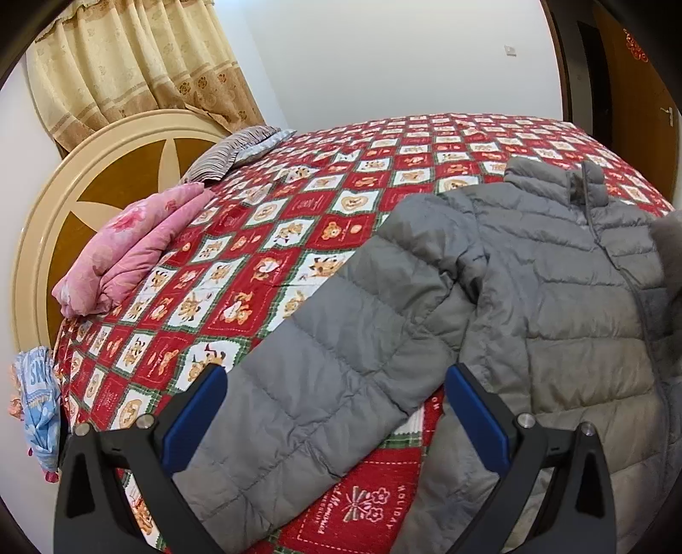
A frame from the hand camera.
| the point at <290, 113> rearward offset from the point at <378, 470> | 1.81 metres |
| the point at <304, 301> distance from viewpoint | 0.31 metres |
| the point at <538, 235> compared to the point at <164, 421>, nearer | the point at <164, 421> |
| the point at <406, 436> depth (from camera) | 0.17 metres |
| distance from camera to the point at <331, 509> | 0.14 metres |
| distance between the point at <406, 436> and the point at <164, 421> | 0.16 metres |
